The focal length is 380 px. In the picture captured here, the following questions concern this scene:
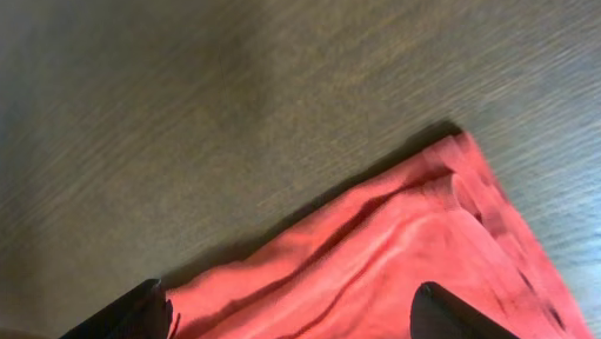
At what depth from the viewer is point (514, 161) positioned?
0.562 feet

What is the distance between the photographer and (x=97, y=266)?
0.866 ft

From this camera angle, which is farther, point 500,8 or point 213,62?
point 213,62

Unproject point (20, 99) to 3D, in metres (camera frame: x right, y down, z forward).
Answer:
(-0.186, -0.046, 0.244)

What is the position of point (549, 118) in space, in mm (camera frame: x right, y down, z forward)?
(105, -22, 163)

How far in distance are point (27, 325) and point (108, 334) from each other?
0.322m

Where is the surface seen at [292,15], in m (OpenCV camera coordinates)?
(-0.004, -0.074, 0.181)

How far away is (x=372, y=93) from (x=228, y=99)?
7.5 centimetres

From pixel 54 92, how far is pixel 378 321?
23.7 centimetres

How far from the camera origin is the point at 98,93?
0.739ft

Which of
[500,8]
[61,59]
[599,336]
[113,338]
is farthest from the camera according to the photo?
[61,59]

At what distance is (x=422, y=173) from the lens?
17.4cm

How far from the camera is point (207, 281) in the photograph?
222 millimetres

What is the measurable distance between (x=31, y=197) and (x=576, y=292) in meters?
0.332

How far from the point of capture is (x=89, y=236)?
258 millimetres

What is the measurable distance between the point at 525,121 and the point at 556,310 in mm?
91

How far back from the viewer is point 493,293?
0.175 meters

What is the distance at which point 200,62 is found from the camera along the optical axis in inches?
7.92

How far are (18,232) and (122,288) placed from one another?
0.097 metres

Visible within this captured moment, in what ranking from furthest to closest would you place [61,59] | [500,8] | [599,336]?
[61,59] → [599,336] → [500,8]

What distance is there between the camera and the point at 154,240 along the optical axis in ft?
0.796

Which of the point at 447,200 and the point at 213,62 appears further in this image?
the point at 213,62

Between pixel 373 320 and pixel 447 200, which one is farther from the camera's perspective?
pixel 373 320
